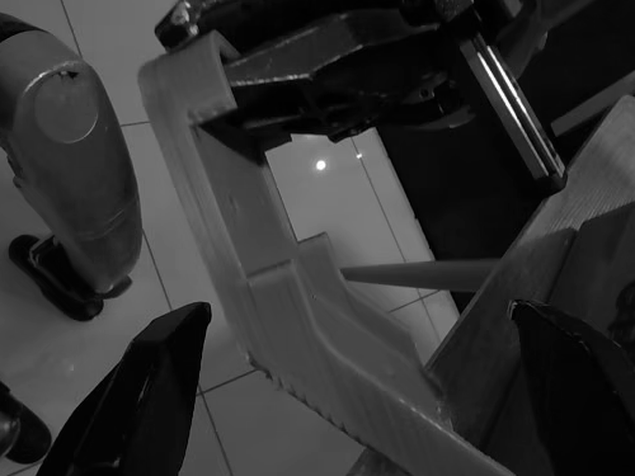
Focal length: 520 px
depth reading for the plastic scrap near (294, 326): 10.2 centimeters
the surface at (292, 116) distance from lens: 11.3 centimeters
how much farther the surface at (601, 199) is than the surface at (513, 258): 7.2 centimeters
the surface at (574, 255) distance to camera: 39.6 centimeters
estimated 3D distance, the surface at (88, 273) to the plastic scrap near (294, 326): 63.5 centimeters
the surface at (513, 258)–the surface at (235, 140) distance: 30.3 centimeters
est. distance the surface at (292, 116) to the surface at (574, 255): 35.1 centimeters
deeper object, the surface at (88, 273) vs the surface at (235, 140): the surface at (88, 273)
